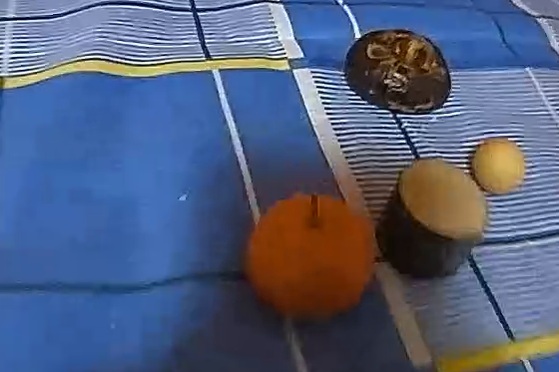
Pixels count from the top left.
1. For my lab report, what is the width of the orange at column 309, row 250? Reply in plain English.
In reality, the orange at column 309, row 250 is 3.8 centimeters wide.
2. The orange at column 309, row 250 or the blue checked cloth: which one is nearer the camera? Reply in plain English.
Between the blue checked cloth and the orange at column 309, row 250, the nearer to the camera turns out to be the orange.
